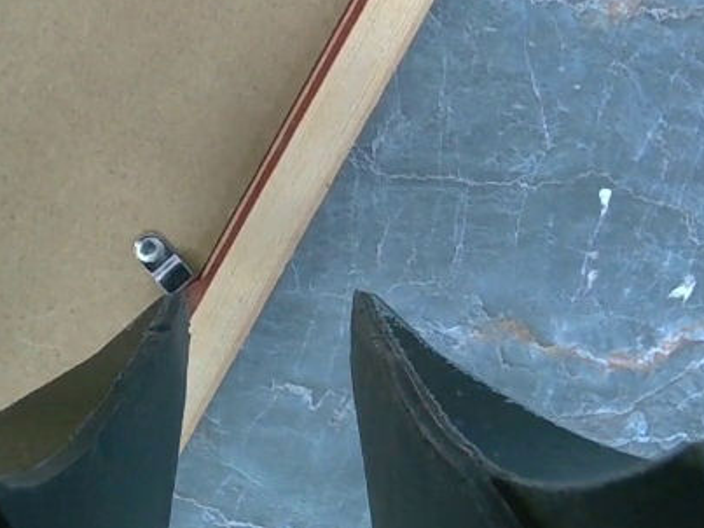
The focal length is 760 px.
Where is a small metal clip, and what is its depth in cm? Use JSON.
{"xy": [156, 254], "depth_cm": 17.3}
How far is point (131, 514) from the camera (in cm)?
8.9
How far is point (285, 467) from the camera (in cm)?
21.1
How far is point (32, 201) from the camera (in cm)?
16.2
